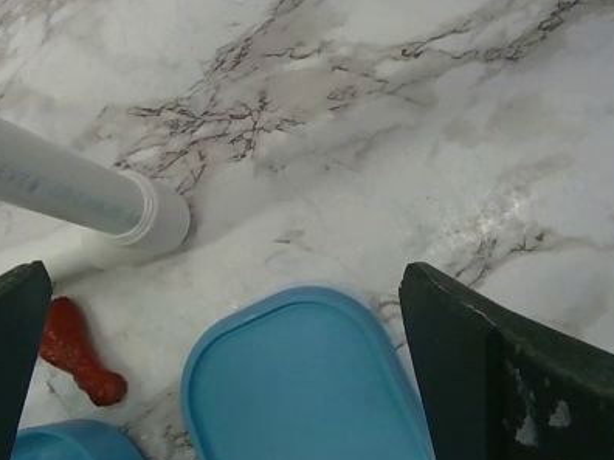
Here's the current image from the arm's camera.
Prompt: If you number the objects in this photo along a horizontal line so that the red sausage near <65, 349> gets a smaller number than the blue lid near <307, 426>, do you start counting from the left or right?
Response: Left

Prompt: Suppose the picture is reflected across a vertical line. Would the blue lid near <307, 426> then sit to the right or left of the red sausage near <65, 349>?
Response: Left

